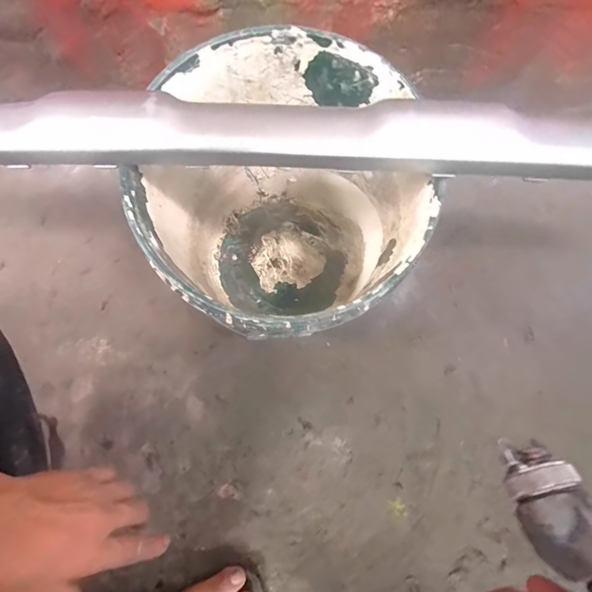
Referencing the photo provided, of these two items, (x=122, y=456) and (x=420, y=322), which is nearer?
(x=122, y=456)

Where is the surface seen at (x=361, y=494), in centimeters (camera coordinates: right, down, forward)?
(10.7, 32.2, 57.3)

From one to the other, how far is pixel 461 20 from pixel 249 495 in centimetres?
106.6

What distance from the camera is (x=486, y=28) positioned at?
2.678ft

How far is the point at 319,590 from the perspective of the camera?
0.527 metres

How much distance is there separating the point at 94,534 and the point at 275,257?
462 mm

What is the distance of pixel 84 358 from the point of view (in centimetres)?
59.8

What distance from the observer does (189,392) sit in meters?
0.594

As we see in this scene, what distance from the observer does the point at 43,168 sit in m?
0.702

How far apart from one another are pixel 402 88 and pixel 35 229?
67.7cm

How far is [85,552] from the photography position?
259 mm

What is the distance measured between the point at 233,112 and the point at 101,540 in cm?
36.3

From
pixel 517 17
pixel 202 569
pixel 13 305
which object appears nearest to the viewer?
pixel 202 569

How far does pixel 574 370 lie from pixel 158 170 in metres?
0.727

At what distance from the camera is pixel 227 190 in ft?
1.883

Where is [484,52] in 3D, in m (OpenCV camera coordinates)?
(0.470, -0.608, 0.881)

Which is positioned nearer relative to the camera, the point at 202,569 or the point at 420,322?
the point at 202,569

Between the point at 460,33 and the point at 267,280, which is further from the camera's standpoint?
the point at 460,33

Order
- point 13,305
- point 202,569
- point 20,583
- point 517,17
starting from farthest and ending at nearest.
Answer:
point 517,17, point 13,305, point 202,569, point 20,583

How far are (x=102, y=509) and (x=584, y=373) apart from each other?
0.731 meters

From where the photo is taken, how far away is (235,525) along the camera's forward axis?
0.544 meters

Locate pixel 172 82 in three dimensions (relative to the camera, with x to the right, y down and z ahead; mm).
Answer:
(-125, -215, 356)

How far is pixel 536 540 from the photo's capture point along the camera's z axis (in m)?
0.159
